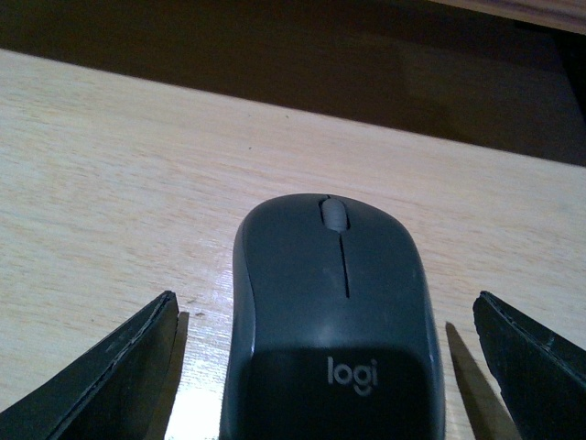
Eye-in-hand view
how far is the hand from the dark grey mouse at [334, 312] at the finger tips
0.5 inches
